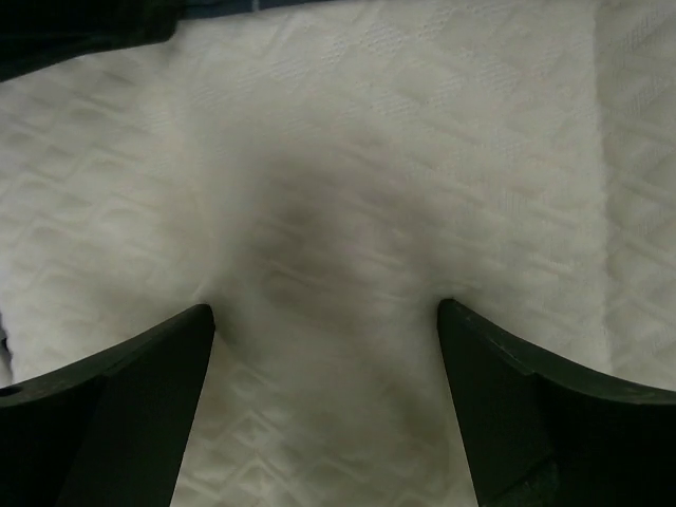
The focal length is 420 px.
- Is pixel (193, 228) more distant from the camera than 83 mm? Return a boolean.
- true
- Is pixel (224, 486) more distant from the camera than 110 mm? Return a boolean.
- true
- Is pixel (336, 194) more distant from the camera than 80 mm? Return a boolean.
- true
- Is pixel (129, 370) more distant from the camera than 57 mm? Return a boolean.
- true
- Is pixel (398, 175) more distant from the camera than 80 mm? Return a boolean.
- true
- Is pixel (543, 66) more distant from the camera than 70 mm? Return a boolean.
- true
